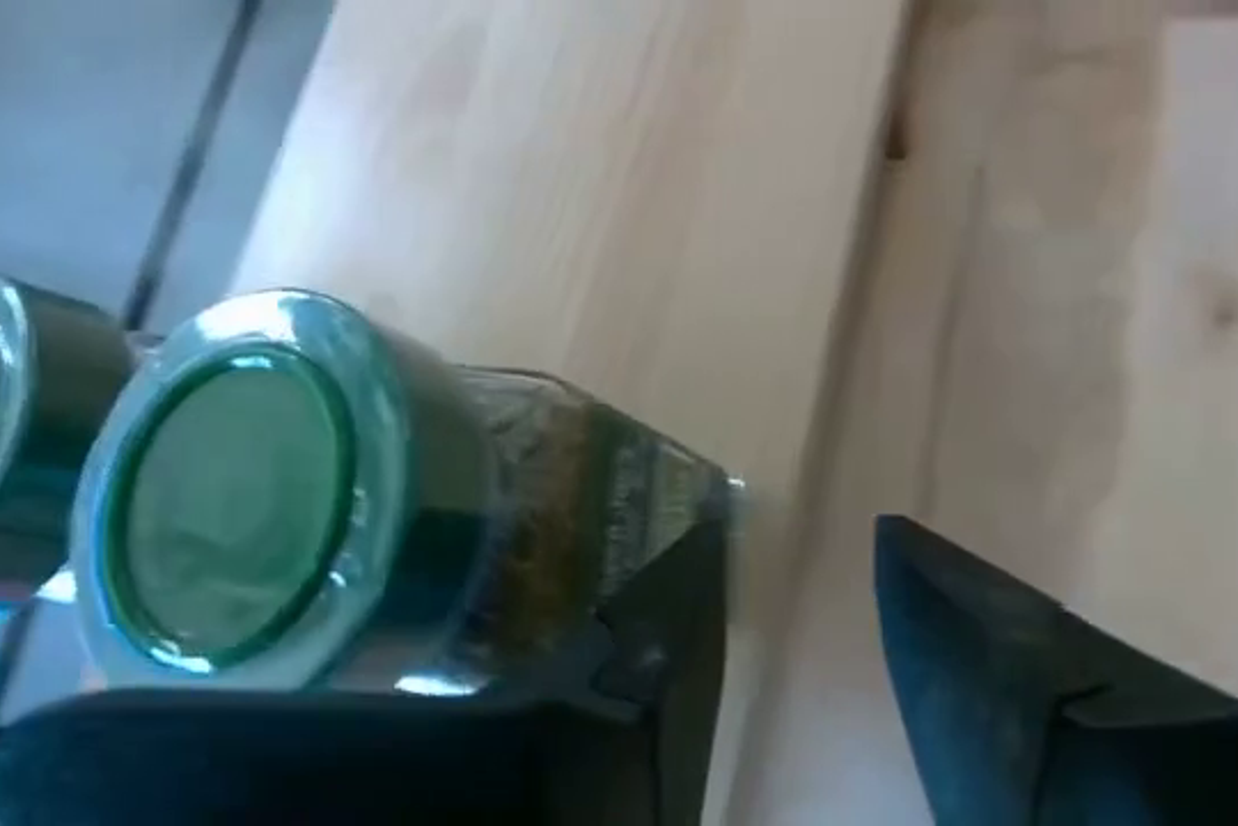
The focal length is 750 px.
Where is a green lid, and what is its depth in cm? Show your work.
Location: (230, 485)
Edges: (157, 652), (303, 359)
Apparent span = √((303 − 157)² + (652 − 359)²) = 327 px
Actual span ≈ 3.1 cm
Distance from the camera = focal length × actual span ÷ apparent span = 750 × 3.1 ÷ 327 = 7.1 cm
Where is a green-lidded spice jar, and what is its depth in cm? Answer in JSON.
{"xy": [367, 515], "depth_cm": 6.9}
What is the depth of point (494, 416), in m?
0.088
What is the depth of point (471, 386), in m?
0.088
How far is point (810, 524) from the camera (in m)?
0.207
